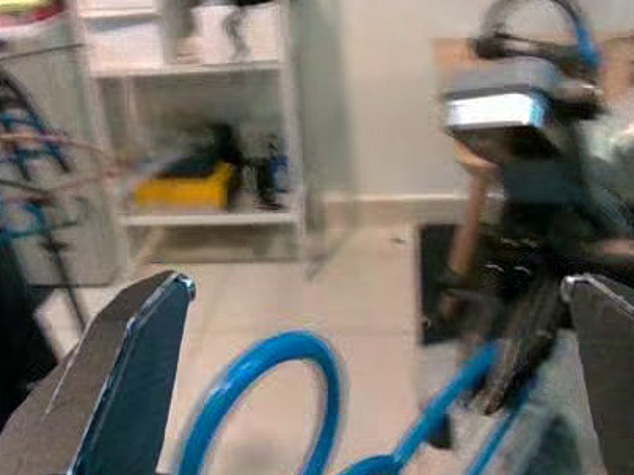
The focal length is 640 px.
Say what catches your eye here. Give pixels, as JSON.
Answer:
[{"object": "blue hook", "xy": [314, 351]}]

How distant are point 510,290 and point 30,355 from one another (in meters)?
0.507

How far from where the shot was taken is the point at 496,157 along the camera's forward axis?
286mm

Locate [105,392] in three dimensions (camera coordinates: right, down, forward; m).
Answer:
(-0.024, 0.018, 0.074)

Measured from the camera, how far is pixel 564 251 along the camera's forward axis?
0.988 ft

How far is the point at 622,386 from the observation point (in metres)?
0.090

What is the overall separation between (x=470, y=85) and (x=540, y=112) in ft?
0.106

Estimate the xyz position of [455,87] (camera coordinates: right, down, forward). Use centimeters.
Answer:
(6.1, -6.6, 27.4)

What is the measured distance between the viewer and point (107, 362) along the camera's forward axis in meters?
0.078

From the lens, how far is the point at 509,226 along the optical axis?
1.044 feet

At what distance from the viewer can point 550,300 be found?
29.9cm

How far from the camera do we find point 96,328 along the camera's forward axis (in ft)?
0.279

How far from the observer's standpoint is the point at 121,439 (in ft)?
0.252

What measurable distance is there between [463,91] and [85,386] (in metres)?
0.230
